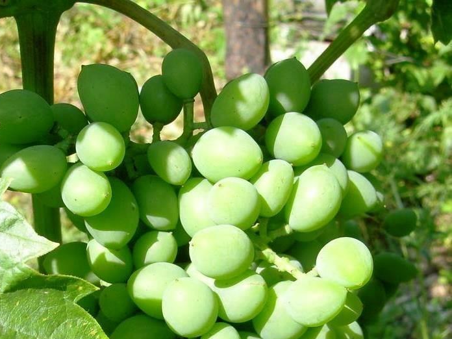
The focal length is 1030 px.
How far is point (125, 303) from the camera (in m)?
0.307
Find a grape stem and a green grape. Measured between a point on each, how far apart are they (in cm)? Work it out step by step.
Grape stem: pixel (275, 258), depth ~ 29.7 cm
Green grape: pixel (18, 117), depth ~ 29.1 cm
Difference in the image plane ~ 8.4 cm
Depth difference = 29.7 - 29.1 = 0.6 cm
Total distance = sqrt(difference in the image plane**2 + depth difference**2) = sqrt(8.4**2 + 0.6**2) = 8.4 cm
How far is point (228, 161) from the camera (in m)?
0.293
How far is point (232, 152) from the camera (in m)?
0.293
